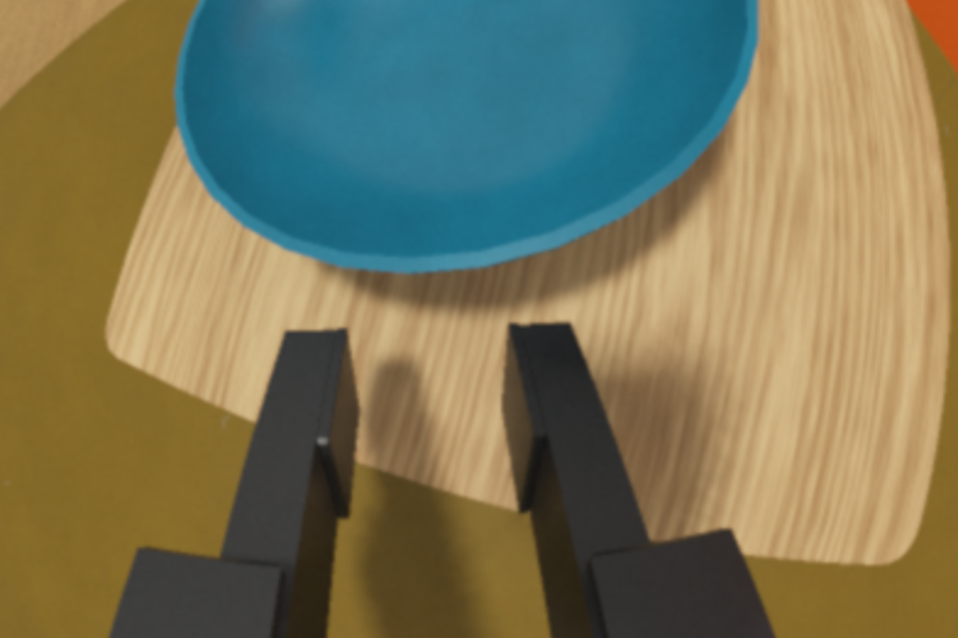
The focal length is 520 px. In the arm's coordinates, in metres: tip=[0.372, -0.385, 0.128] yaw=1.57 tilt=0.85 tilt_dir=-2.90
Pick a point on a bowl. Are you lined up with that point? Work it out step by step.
Bowl: pixel (465, 50)
Where the gripper would land if lowered vertically: (463, 377)
Offset right in the image ≈ 0.007 m
Offset up in the image ≈ 0.106 m
Image right, in the arm's axes = (cos(yaw), sin(yaw)) = (cos(1.57), sin(1.57)) = (0.001, 1.000)
Image up, in the arm's axes = (-sin(yaw), cos(yaw)) = (-1.000, 0.001)
Move = offset right × image right + offset up × image up = 0.007 × (0.001, 1.000) + 0.106 × (-1.000, 0.001) = (-0.106, 0.007) m
Goal = tip + move = (0.372, -0.385) + (-0.106, 0.007) = (0.266, -0.378) m
Length of the move = √((-0.106)² + 0.007²) = 0.106 m
Lined up (within 0.02 m)? 0.106 ≥ 0.02, so no
